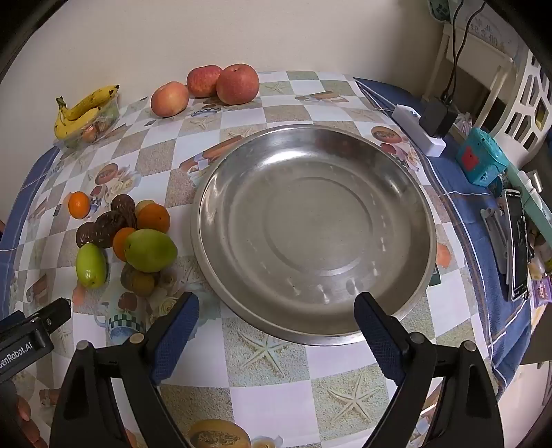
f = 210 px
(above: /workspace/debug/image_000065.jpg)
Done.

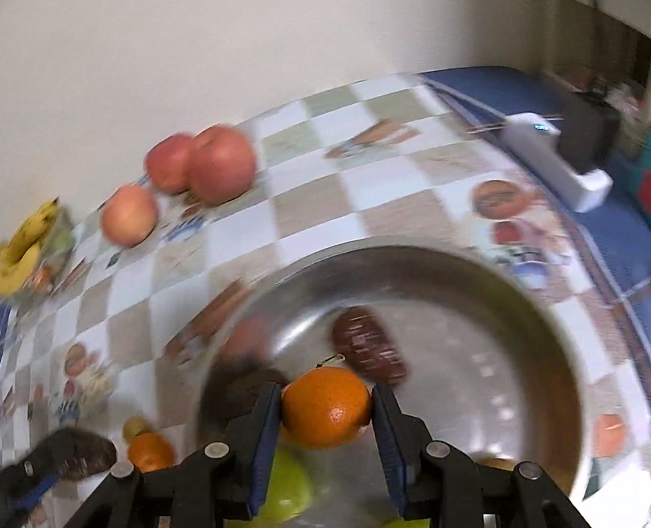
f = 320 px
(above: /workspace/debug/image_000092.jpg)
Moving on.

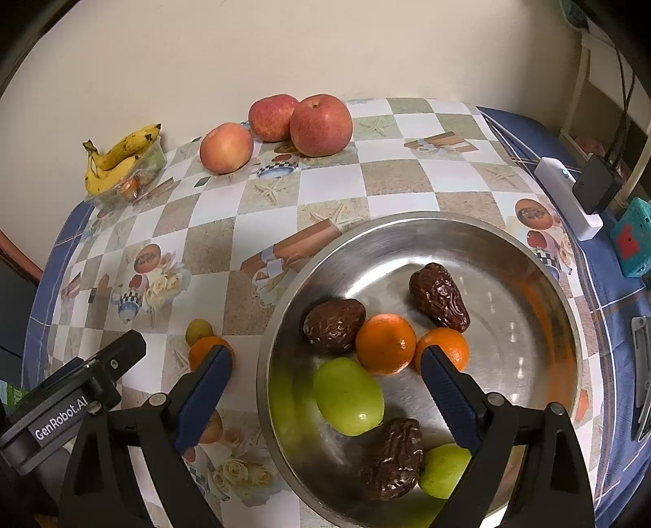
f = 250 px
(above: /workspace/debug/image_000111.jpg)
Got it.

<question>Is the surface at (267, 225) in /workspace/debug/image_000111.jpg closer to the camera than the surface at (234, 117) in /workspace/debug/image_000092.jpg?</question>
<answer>Yes.</answer>
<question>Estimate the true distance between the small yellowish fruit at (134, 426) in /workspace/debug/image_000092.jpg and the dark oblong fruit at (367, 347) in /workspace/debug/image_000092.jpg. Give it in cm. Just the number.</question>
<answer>18.7</answer>
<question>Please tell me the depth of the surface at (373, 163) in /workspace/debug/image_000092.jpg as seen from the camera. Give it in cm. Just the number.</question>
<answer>28.3</answer>
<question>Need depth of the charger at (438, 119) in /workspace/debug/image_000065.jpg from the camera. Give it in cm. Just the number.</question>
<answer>21.7</answer>
